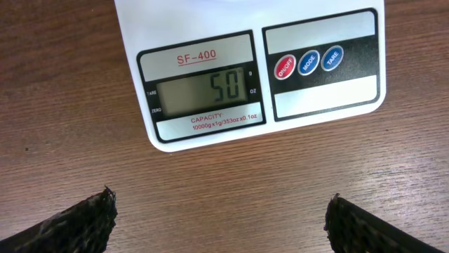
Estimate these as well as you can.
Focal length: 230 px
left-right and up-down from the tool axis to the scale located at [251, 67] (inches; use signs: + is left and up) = (-0.6, 1.7)
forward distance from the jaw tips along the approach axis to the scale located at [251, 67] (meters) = 0.066
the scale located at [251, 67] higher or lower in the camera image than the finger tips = higher
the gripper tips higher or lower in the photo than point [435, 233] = higher
